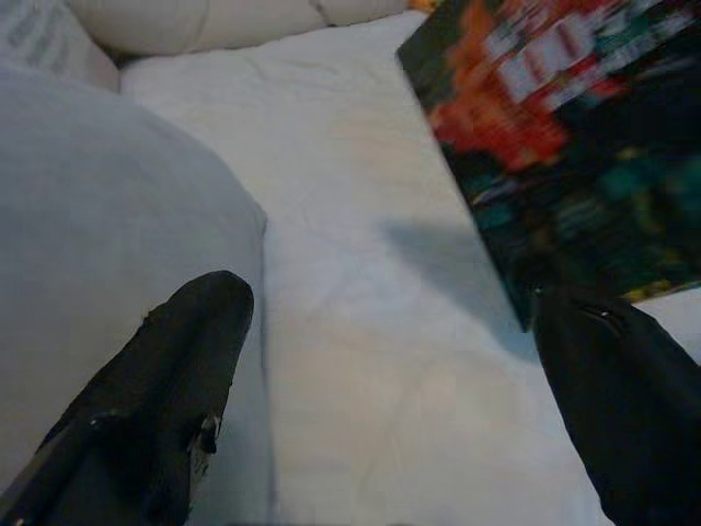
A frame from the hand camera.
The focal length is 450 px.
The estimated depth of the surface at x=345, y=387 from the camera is two hundred eighty-six millimetres.
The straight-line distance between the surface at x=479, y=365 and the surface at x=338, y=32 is eight hundred sixty millimetres.
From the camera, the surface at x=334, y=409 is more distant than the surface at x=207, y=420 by one hundred ninety-six millimetres.
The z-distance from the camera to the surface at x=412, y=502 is two hundred thirty-four millimetres.
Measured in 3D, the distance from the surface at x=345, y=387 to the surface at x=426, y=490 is seventy-eight millimetres.
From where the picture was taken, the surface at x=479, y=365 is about two hundred ninety-five millimetres away.
